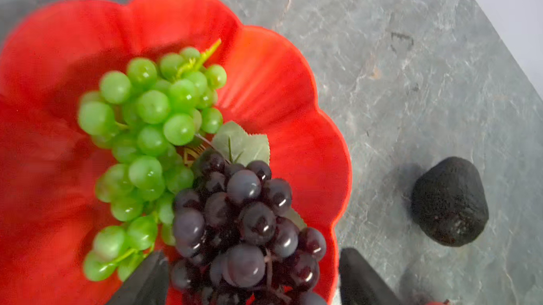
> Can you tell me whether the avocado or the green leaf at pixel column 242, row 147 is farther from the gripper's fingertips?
avocado
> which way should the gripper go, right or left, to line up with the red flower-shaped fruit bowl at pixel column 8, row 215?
left
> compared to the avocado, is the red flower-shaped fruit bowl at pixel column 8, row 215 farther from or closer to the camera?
closer
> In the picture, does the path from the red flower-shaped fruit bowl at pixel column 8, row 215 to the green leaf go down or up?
up
